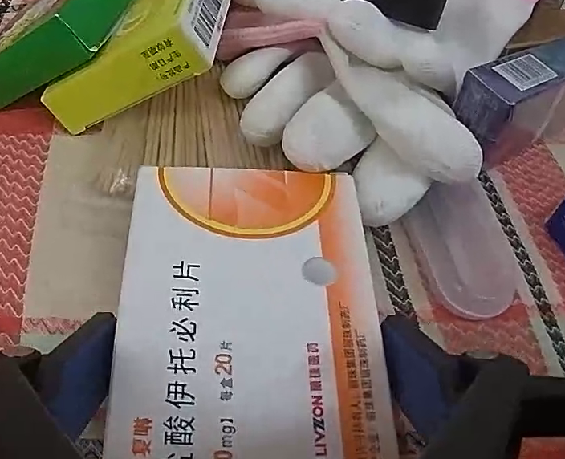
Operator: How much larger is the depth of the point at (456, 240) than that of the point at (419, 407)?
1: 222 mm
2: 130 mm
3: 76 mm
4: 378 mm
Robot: 3
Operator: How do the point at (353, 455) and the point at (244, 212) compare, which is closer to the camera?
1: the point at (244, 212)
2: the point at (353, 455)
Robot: 2
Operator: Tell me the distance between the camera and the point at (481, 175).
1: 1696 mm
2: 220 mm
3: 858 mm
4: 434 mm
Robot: 2
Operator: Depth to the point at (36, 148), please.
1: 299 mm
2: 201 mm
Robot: 2
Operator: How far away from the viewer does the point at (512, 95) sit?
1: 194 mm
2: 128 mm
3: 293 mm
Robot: 1
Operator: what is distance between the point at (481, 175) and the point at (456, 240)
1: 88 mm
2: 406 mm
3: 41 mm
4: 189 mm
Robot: 3
